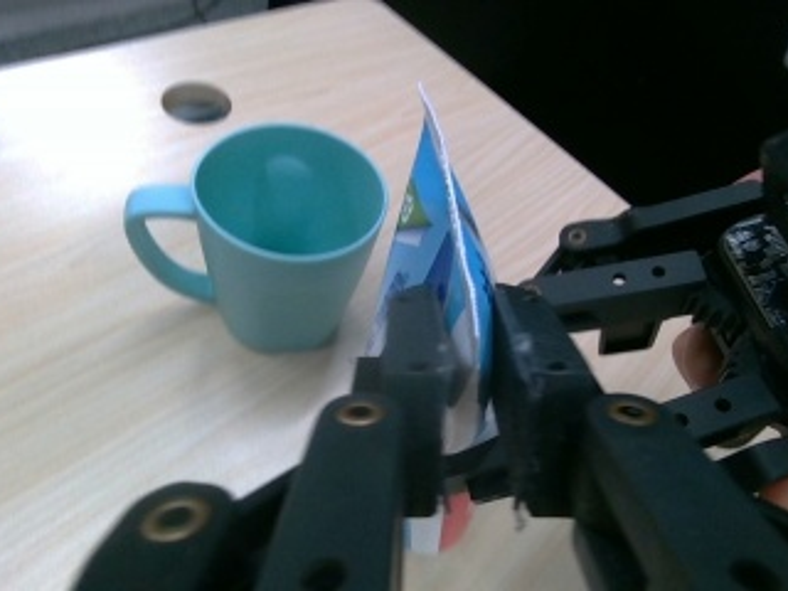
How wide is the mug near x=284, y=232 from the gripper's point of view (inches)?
3.5 inches wide.
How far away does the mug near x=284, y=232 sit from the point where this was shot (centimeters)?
Estimated at 31.3 centimeters.
